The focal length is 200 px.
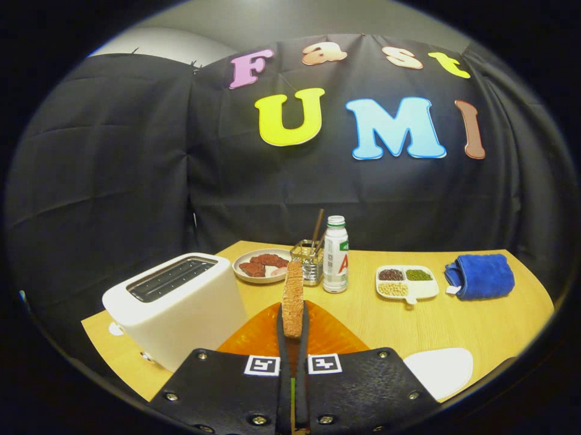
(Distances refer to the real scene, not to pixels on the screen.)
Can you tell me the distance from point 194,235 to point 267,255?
62.7cm

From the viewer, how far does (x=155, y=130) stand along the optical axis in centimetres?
75.7

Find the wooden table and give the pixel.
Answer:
(476, 326)

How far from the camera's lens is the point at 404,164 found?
0.63 metres

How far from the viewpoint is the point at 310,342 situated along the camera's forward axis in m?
0.08

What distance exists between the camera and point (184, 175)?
99.1 centimetres

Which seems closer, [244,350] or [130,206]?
[244,350]

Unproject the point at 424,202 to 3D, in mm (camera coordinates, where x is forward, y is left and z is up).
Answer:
(619, -500, 72)

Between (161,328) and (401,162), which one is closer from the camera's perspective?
(161,328)

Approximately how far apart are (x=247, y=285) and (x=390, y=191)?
61.2 cm

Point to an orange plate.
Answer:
(332, 335)

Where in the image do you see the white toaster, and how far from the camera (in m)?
[175, 308], 0.192 m

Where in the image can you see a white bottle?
(335, 255)

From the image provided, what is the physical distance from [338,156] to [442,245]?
0.58m

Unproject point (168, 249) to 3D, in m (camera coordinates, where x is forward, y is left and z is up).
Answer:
(0.884, 0.639, -0.187)

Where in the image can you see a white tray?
(442, 370)

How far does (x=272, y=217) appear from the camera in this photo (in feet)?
2.83

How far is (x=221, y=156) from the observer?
0.92 m

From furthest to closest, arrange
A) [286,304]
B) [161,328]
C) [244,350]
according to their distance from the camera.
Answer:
[161,328] → [286,304] → [244,350]

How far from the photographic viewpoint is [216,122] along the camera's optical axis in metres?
0.90

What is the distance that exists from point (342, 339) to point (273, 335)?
0.124ft

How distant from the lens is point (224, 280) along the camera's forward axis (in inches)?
11.24

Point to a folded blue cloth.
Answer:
(480,276)
